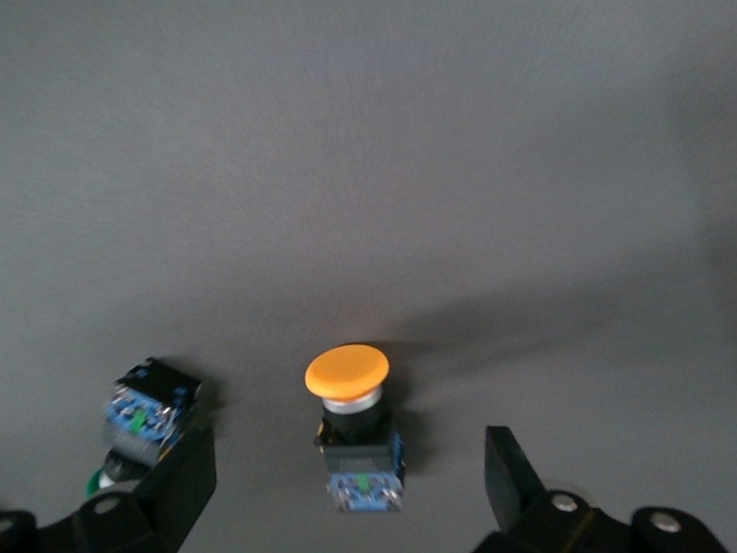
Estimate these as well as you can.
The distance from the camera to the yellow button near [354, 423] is 211 millimetres.
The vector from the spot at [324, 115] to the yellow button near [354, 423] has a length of 138 millimetres.
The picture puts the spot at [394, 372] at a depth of 233 millimetres.
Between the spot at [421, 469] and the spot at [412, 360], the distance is 67 millimetres.
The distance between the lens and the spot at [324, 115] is 200 millimetres.
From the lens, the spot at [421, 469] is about 250 millimetres away.
